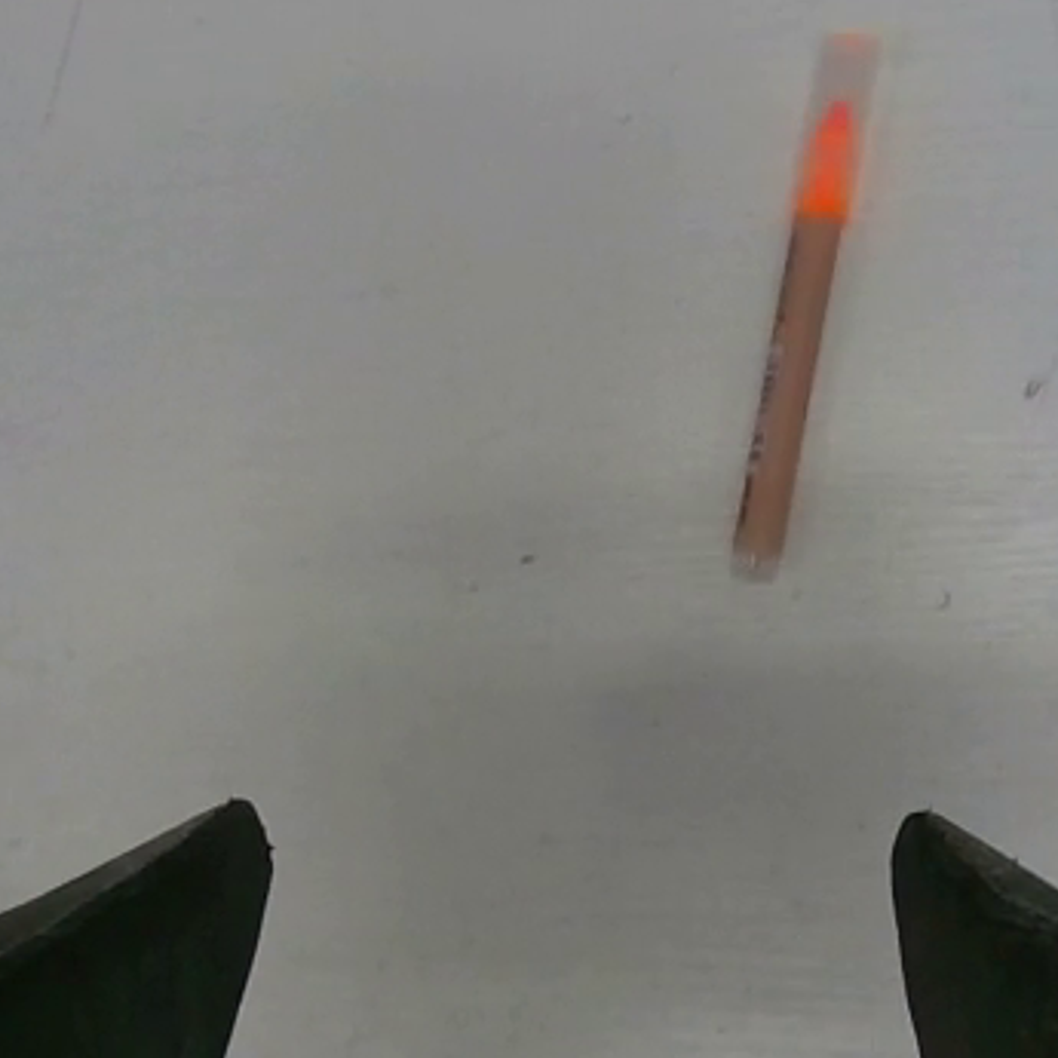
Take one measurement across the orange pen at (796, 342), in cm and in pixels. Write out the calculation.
Actual size: about 12.5 cm
Opposite edges: (754, 578), (853, 35)
Size in pixels = sqrt((853 - 754)^2 + (578 - 35)^2) = 552 px
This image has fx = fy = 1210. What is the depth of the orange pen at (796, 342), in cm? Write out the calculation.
Depth = focal length * actual size / size in pixels = 1210 * 12.5 / 552 = 27.4 cm
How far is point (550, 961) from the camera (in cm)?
30.5
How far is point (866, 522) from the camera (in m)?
0.281
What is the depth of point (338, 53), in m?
0.289
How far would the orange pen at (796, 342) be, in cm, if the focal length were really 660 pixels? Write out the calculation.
Depth = focal length * actual size / size in pixels = 660 * 12.5 / 552 = 14.9 cm
